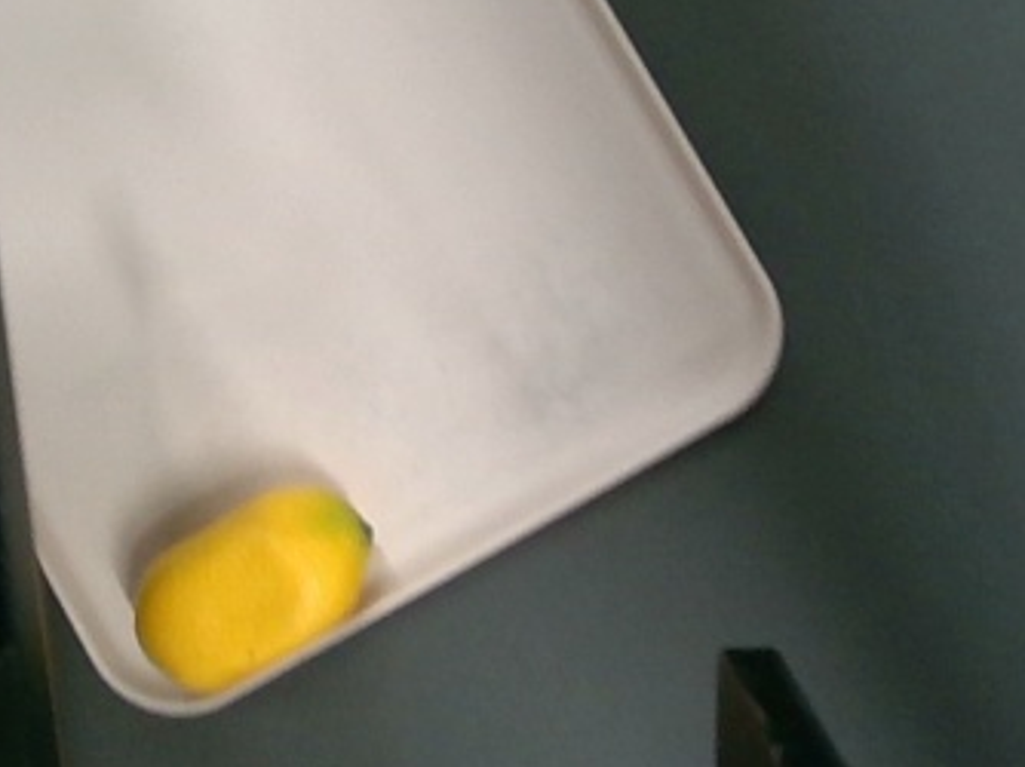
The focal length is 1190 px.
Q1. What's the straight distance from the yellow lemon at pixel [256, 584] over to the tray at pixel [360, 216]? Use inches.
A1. roughly 5.2 in

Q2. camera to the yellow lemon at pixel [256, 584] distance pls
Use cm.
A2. Looks like 37.6 cm.

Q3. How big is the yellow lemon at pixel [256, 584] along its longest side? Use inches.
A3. Roughly 3.2 in.

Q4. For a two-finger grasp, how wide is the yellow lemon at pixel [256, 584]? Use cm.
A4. 4.9 cm or so.

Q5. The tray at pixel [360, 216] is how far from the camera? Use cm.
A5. It's 42.3 cm away.

